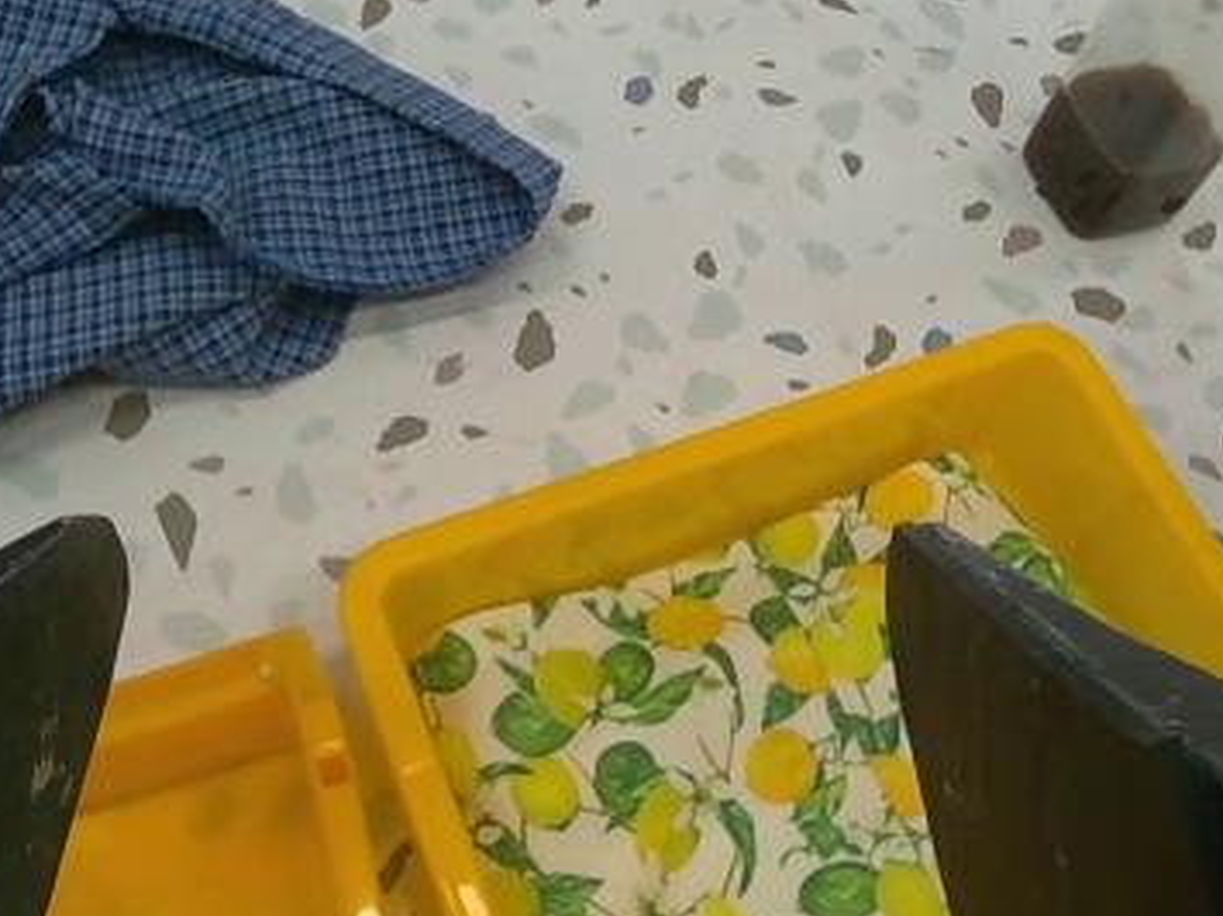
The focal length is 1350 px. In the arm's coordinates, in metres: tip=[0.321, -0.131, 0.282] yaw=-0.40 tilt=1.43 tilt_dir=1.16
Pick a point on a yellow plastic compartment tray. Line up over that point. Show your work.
Yellow plastic compartment tray: pixel (1018, 404)
Spot straight below the gripper: (464, 913)
Gap right in the image ≈ 0.173 m
Gap up in the image ≈ 0.160 m
Image right, in the arm's axes = (cos(yaw), sin(yaw)) = (cos(-0.40), sin(-0.40)) = (0.921, -0.389)
Image up, in the arm's axes = (-sin(yaw), cos(yaw)) = (0.389, 0.921)
Move = gap right · image right + gap up · image up = 0.173 · (0.921, -0.389) + 0.160 · (0.389, 0.921) = (0.222, 0.080) m
Goal = tip + move = (0.321, -0.131) + (0.222, 0.080) = (0.543, -0.051) m
Length of the move = √(0.222² + 0.080²) = 0.236 m
Lined up before the move (within 0.02 m)? 0.236 ≥ 0.02, so no
